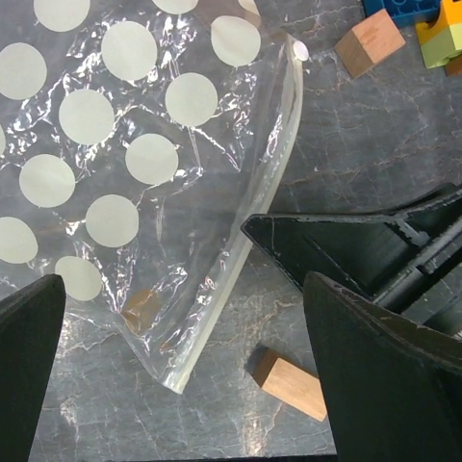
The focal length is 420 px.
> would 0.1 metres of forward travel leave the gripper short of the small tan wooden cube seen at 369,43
Yes
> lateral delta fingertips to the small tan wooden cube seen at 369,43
130 millimetres to the right
